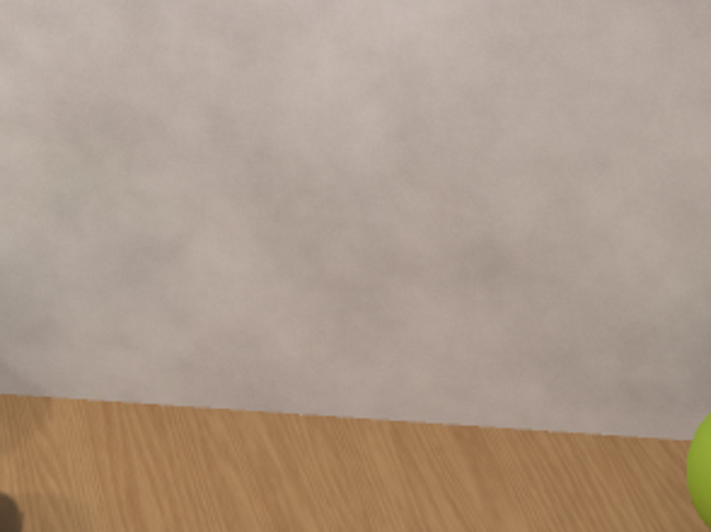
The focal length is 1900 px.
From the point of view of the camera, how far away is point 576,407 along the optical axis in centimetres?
79.5

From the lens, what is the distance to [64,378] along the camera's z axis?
0.844 meters

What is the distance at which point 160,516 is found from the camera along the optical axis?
0.777 metres

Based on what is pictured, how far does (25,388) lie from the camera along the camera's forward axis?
0.851m

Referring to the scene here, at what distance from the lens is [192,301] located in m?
0.805

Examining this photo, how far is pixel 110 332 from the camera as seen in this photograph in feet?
2.702
